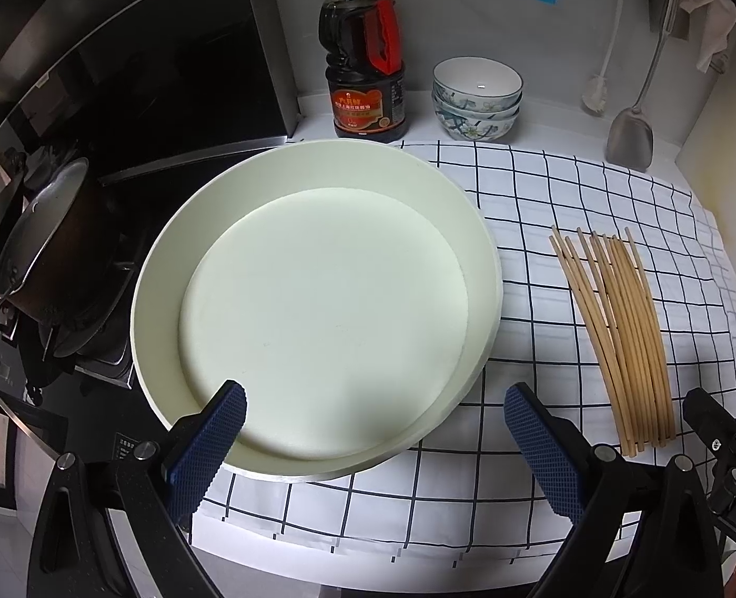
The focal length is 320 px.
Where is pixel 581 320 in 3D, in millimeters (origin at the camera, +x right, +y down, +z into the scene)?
(203, 21, 260)

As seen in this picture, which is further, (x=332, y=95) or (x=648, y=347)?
(x=332, y=95)

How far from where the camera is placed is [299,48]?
357mm

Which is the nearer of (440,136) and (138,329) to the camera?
(138,329)

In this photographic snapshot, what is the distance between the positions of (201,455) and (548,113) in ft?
1.868

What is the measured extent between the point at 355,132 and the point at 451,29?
209 millimetres

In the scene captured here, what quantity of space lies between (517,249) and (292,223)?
0.228m

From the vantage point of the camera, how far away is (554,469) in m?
0.069

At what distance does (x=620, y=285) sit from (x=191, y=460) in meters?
0.378

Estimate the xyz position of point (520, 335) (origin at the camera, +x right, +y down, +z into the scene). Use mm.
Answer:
(133, 32, 260)

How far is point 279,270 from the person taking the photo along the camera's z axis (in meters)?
0.283

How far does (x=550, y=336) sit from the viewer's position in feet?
0.841

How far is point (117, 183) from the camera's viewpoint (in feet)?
1.490

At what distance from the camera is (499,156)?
347mm

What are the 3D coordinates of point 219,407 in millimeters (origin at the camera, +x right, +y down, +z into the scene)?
(-46, 34, 89)

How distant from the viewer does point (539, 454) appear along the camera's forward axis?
78 mm

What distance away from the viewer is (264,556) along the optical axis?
18.7 cm

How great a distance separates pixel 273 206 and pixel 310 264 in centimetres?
9.0

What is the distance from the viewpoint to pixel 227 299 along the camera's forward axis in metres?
0.274

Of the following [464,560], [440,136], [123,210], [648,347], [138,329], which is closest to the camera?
[464,560]

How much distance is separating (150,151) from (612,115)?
0.791 m

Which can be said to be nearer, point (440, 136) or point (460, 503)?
point (460, 503)

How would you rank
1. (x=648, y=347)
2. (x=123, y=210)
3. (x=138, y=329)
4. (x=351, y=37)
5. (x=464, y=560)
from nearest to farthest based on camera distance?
(x=464, y=560)
(x=138, y=329)
(x=648, y=347)
(x=351, y=37)
(x=123, y=210)
